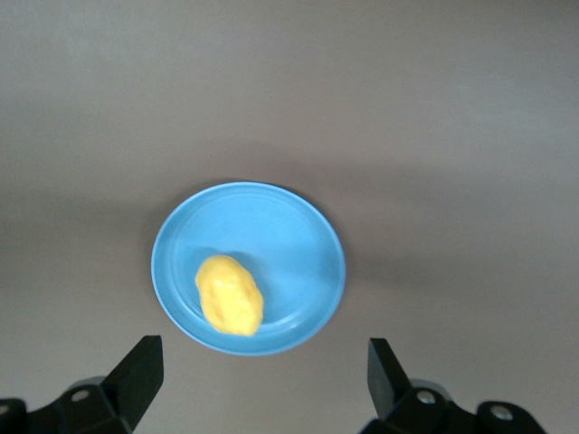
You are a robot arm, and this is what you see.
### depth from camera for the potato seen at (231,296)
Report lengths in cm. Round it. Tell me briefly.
From the lens, the potato seen at (231,296) is about 33 cm away.

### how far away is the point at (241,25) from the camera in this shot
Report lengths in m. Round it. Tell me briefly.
Relative to the camera, the point at (241,25) sits at a depth of 0.31 m.

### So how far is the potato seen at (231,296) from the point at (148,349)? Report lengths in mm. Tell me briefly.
distance from the potato seen at (231,296) to the point at (148,349) is roughly 199 mm

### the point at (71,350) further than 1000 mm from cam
no

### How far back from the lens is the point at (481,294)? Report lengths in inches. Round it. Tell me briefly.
From the viewpoint of this photo, the point at (481,294) is 16 in away.

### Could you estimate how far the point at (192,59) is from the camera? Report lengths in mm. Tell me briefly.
In camera coordinates, the point at (192,59) has a depth of 320 mm.

